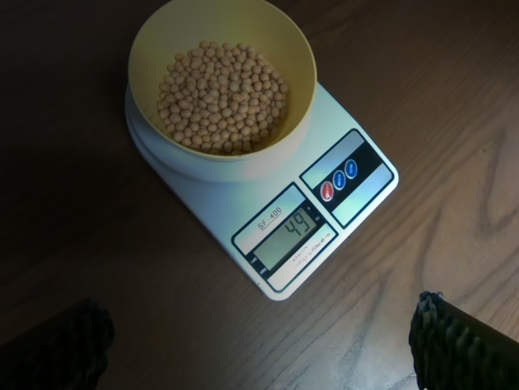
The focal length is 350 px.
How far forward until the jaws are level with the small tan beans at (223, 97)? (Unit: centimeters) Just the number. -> 18.8
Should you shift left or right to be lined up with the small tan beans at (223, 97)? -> left
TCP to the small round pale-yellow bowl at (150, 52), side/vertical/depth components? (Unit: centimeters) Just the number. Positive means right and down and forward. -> -7.5, -5.5, 18.1
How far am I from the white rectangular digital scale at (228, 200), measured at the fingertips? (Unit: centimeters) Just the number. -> 17.3
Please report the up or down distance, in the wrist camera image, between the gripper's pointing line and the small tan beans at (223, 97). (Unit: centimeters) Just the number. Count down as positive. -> -2.4
